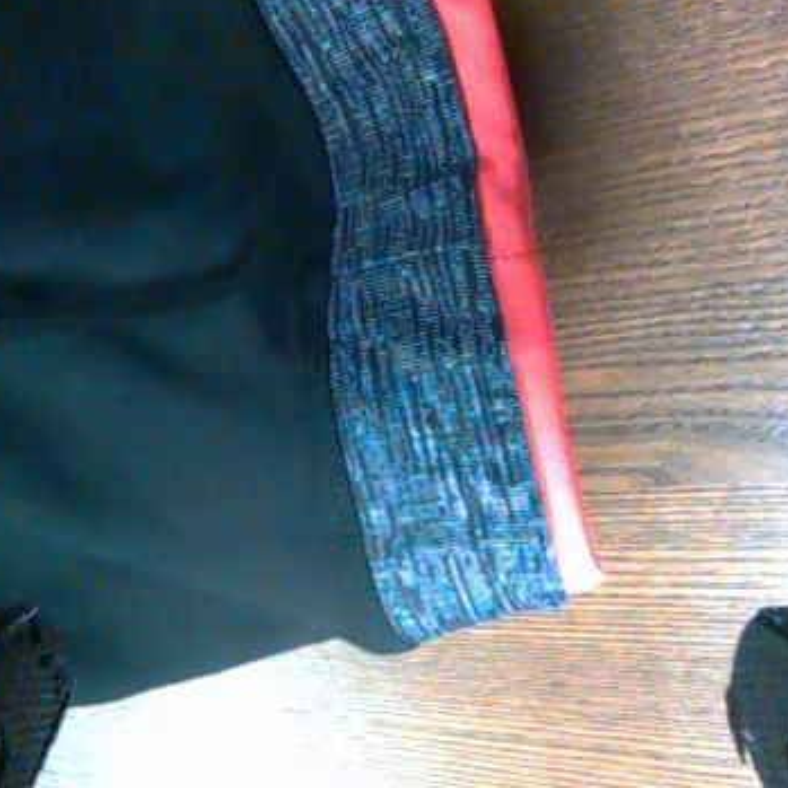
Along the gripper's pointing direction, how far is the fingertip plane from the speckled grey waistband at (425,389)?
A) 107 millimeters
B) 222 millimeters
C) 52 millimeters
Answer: C) 52 millimeters
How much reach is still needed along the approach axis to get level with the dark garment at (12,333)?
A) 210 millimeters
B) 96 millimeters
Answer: B) 96 millimeters
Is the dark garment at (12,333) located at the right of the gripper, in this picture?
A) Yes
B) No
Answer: B) No
